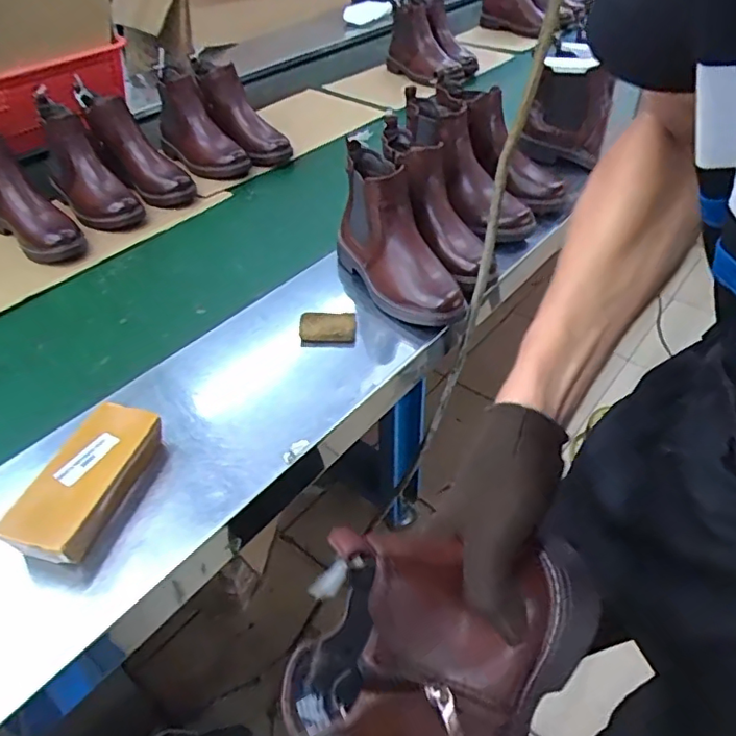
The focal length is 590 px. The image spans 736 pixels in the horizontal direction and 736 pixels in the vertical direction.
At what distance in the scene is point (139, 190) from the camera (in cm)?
104.9

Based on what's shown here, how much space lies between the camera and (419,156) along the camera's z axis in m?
0.77

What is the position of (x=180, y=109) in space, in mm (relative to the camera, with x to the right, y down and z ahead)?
(-349, -481, 1096)

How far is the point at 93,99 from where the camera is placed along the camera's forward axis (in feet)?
3.29

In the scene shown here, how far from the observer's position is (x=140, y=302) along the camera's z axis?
84.4 centimetres

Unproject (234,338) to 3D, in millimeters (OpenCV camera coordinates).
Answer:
(-173, -38, 758)

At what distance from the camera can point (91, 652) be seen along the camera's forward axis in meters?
0.47

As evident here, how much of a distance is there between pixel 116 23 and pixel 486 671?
1576 mm

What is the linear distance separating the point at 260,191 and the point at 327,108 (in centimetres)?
46.7

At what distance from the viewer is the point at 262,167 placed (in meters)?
1.12

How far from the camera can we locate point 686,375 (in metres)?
0.44

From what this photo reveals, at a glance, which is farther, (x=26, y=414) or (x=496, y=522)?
(x=26, y=414)

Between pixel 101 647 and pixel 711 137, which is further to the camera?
pixel 101 647

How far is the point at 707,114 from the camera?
0.30 metres

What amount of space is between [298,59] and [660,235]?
4.650ft

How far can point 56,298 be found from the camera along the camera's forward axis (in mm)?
814

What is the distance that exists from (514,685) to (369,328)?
23.40 inches

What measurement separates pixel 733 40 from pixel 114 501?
0.55 metres

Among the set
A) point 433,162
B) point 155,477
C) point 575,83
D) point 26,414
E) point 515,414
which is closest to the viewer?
point 515,414

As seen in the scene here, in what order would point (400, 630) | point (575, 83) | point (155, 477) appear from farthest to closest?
point (575, 83) > point (155, 477) > point (400, 630)

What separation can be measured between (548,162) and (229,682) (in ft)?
3.74

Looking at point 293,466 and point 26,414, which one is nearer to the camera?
point 293,466

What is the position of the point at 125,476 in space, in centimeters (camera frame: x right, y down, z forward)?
(-22.4, 10.1, 54.4)
